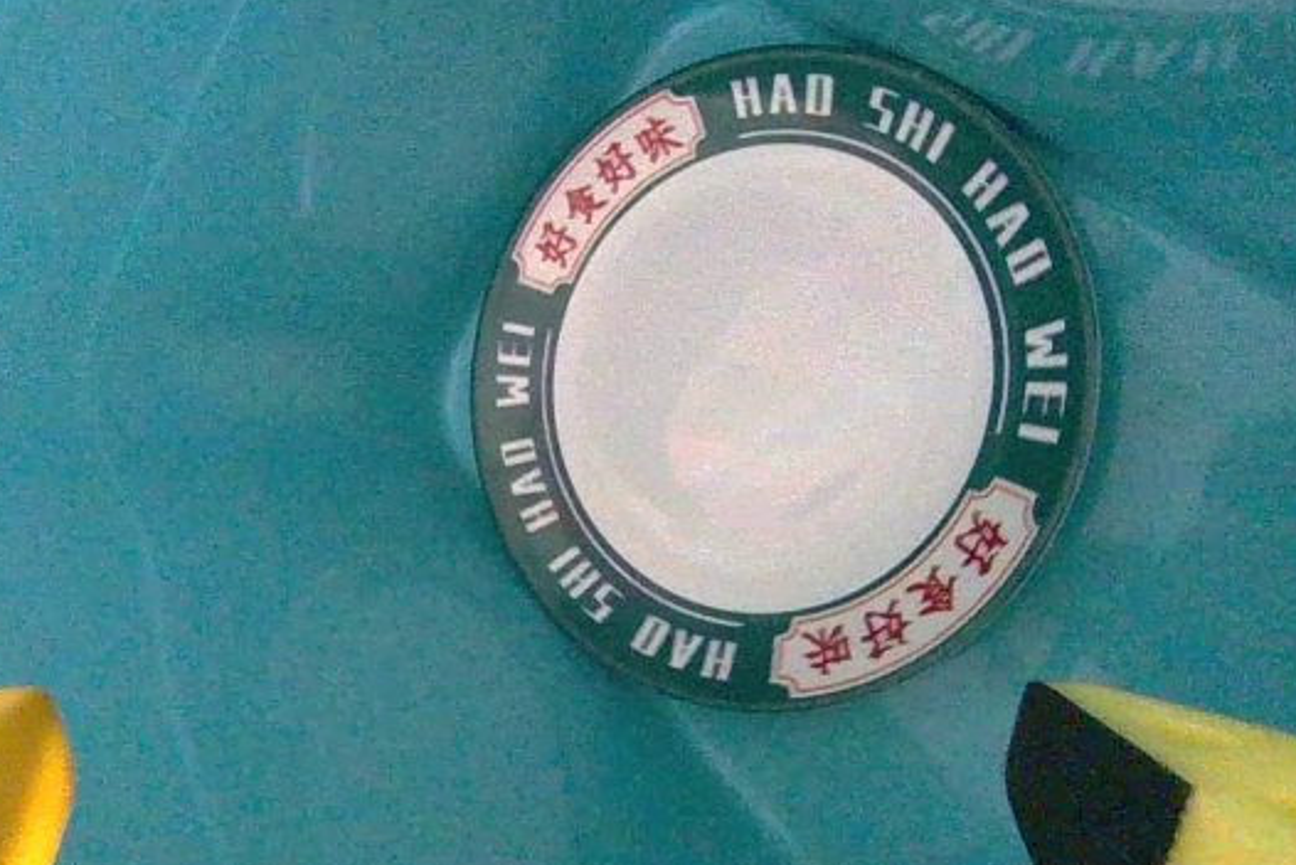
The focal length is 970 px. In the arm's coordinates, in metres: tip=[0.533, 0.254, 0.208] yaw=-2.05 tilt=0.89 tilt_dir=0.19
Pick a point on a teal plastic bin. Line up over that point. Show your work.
Teal plastic bin: pixel (190, 321)
Spot straight below the gripper: (976, 629)
Error right in the picture ≈ -0.172 m
Error up in the picture ≈ 0.083 m
Picture right, in the arm's axes = (cos(yaw), sin(yaw)) = (cos(-2.05), sin(-2.05)) = (-0.461, -0.887)
Picture up, in the arm's axes = (-sin(yaw), cos(yaw)) = (0.887, -0.461)
Move = error right · picture right + error up · picture up = -0.172 · (-0.461, -0.887) + 0.083 · (0.887, -0.461) = (0.153, 0.114) m
New position = tip + move = (0.533, 0.254) + (0.153, 0.114) = (0.686, 0.368) m
Distance to move = √(0.153² + 0.114²) = 0.191 m
Lined up already (within 0.02 m)? 0.191 ≥ 0.02, so no
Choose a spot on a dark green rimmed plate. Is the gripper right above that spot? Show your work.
Dark green rimmed plate: pixel (794, 383)
Spot straight below the gripper: (976, 629)
Error right in the picture ≈ -0.039 m
Error up in the picture ≈ 0.063 m
Picture right, in the arm's axes = (cos(yaw), sin(yaw)) = (cos(-2.05), sin(-2.05)) = (-0.461, -0.887)
Picture up, in the arm's axes = (-sin(yaw), cos(yaw)) = (0.887, -0.461)
Move = error right · picture right + error up · picture up = -0.039 · (-0.461, -0.887) + 0.063 · (0.887, -0.461) = (0.074, 0.006) m
New position = tip + move = (0.533, 0.254) + (0.074, 0.006) = (0.607, 0.260) m
Distance to move = √(0.074² + 0.006²) = 0.074 m
Lined up (within 0.02 m)? 0.074 ≥ 0.02, so no
